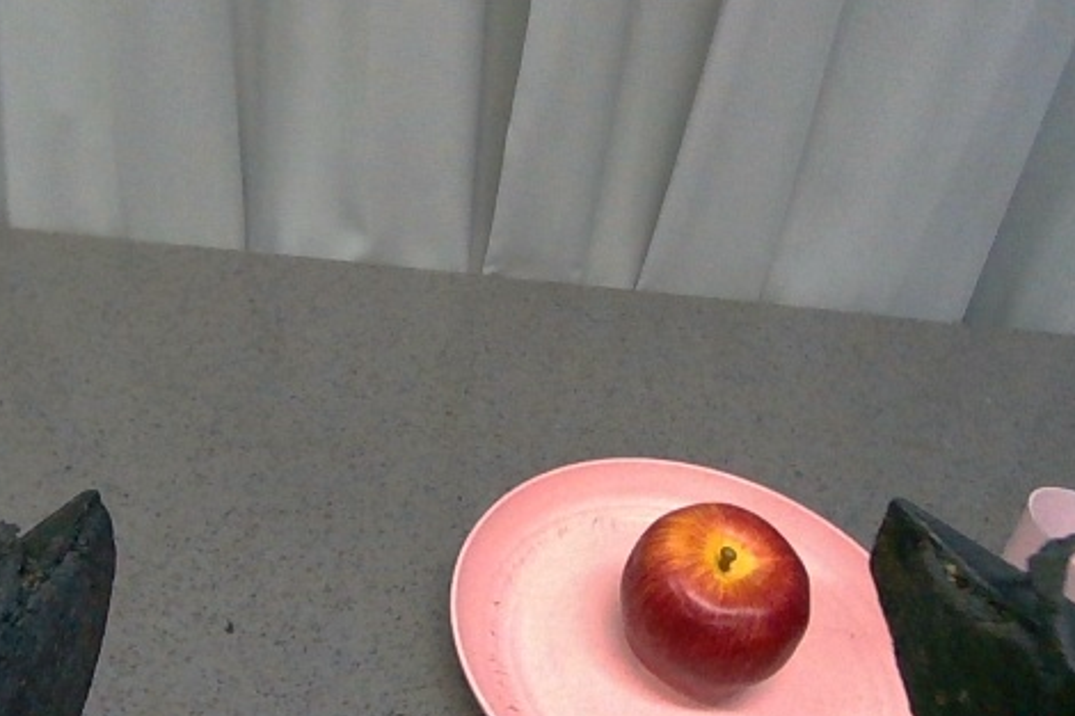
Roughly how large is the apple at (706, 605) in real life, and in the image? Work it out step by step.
True size ≈ 8.2 cm
Endpoints: (646, 666), (778, 534)
Apparent size = √((778 − 646)² + (666 − 534)²) = 187 px
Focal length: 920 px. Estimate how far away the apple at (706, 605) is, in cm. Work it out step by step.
Distance = focal length × true size ÷ apparent size = 920 × 8.2 ÷ 187 = 40.3 cm
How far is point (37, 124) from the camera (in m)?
0.73
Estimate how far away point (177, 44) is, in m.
0.68
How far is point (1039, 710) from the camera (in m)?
0.08
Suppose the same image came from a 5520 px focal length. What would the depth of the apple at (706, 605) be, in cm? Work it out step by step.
Distance = focal length × true size ÷ apparent size = 5520 × 8.2 ÷ 187 = 242.1 cm
